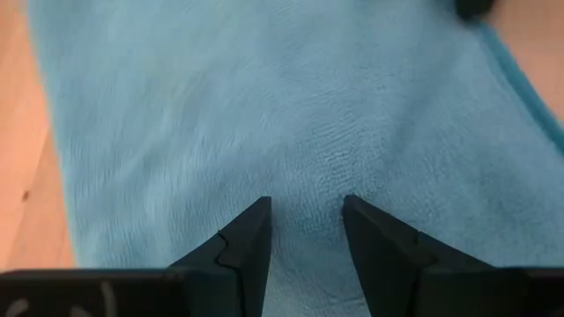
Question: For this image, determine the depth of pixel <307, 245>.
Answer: About 107 millimeters.

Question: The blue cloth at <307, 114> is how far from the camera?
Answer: About 116 millimeters.

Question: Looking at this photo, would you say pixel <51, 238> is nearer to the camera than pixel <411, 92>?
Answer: No.

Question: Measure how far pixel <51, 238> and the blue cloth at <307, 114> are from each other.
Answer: About 130 millimeters.

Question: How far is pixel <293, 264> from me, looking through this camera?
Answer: About 107 millimeters.

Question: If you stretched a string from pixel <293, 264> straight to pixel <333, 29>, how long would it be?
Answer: About 96 millimeters.

